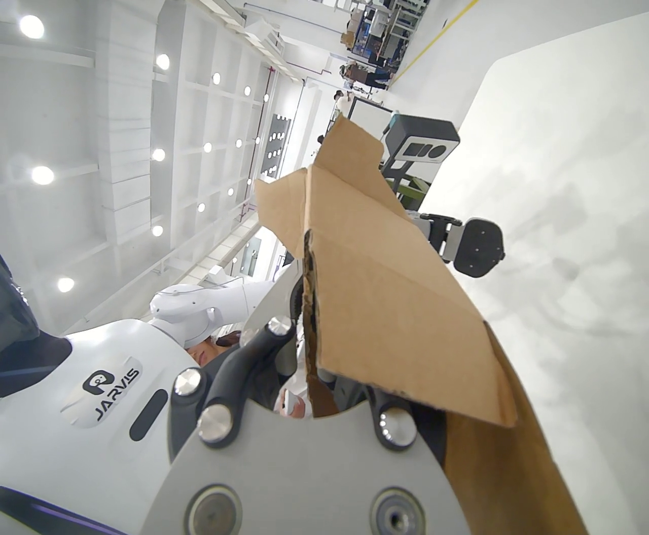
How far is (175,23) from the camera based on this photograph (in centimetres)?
368.3

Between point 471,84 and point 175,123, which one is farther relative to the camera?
point 175,123

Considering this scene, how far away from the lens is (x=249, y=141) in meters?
6.303

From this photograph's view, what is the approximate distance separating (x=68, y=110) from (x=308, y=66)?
186.68 inches

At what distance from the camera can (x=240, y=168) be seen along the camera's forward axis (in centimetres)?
634.8

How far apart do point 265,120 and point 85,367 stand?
6974 millimetres

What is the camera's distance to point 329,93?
5.524 meters

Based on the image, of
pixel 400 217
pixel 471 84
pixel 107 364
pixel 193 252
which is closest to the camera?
pixel 400 217

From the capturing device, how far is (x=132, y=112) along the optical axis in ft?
12.524

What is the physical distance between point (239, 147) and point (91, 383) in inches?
264.47

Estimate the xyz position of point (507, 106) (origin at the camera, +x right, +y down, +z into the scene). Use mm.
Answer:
(312, -246, 383)

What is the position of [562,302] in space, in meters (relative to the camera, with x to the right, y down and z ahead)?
(0.244, 0.051, 0.228)

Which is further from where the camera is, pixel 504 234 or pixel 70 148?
pixel 70 148

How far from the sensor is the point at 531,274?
272 mm

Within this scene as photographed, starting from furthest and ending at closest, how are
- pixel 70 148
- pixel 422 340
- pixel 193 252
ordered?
pixel 193 252, pixel 70 148, pixel 422 340

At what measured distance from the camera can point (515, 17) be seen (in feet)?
4.408

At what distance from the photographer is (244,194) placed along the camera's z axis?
681.3cm

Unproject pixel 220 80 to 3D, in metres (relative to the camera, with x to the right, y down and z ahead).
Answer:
(-2.109, -3.567, 4.855)

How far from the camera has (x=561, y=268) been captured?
0.239m

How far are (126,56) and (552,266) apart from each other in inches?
214.14

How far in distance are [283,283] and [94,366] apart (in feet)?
1.233

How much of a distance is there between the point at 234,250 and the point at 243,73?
4098 millimetres

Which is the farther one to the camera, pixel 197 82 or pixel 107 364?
pixel 197 82
